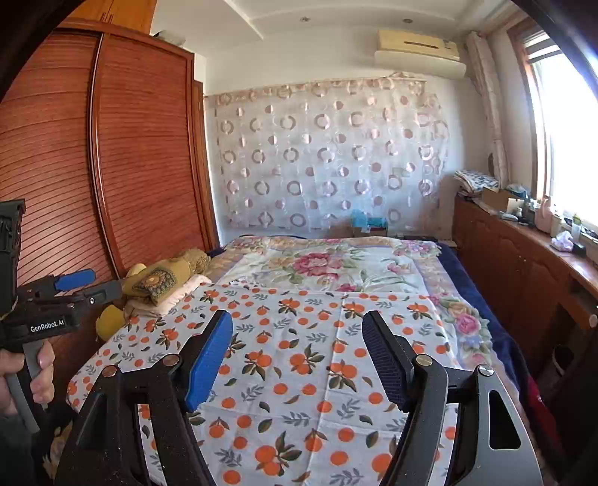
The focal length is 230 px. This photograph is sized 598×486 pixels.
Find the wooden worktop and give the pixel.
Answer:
(523, 239)

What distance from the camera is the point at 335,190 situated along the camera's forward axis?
201.3cm

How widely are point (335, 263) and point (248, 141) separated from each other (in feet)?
4.91

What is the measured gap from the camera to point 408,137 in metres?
1.66

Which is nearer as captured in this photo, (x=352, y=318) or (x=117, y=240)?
(x=352, y=318)

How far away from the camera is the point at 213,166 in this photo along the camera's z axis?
2.11 metres

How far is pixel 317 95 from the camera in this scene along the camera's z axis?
1677 mm

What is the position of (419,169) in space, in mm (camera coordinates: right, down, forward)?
(1070, -748, 1740)

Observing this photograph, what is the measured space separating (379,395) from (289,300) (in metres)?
0.27

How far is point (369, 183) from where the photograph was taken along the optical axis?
192.7 centimetres

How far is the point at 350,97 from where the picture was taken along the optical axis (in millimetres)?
1629

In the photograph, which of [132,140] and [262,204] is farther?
[262,204]

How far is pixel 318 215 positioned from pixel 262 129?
3.197 feet

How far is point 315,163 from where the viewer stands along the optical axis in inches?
76.52

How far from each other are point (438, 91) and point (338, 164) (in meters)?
1.26

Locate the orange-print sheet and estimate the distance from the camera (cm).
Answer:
[299,374], 30.9 cm

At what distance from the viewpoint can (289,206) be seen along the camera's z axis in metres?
2.15

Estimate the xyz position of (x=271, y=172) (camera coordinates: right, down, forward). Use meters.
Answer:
(-0.251, -0.759, 2.044)

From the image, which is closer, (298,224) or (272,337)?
(272,337)
